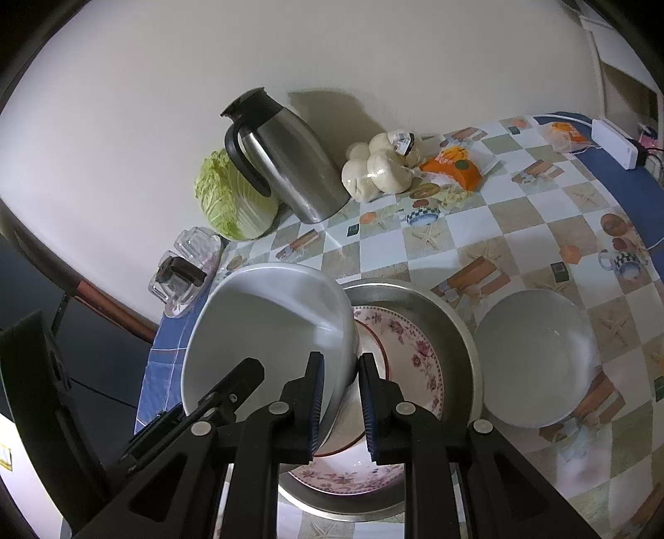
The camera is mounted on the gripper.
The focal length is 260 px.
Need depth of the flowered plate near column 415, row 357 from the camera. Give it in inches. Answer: 8.5 in.
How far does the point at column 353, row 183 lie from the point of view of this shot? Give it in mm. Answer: 394 mm.
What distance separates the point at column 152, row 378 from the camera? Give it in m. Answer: 0.524 m.
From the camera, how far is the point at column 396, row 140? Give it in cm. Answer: 37.1 cm.
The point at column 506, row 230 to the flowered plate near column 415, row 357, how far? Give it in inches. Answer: 8.1 in.
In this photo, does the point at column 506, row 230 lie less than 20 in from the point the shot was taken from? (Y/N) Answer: Y.
